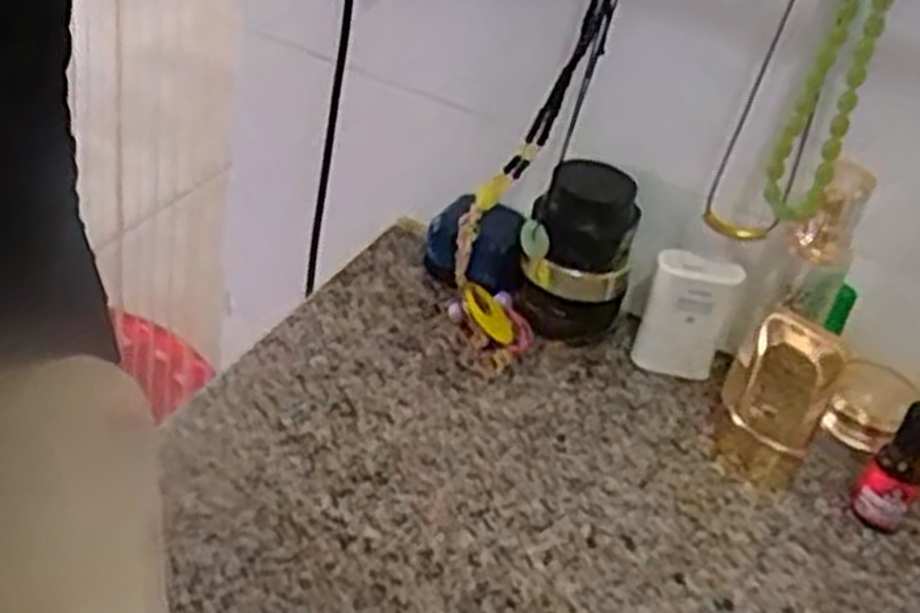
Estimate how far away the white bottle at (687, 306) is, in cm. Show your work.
Edges: (703, 256), (669, 376)
True span ~ 8.7 cm
Span in the image = sqrt((703 - 669)**2 + (376 - 256)**2) = 125 px
Focal length ~ 1040 px
Distance = focal length * true span / span in the image = 1040 * 8.7 / 125 = 72.4 cm
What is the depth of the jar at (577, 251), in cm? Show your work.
Edges: (593, 160), (561, 342)
True span ~ 13.3 cm
Span in the image = sqrt((593 - 561)**2 + (342 - 160)**2) = 185 px
Distance = focal length * true span / span in the image = 1040 * 13.3 / 185 = 74.8 cm
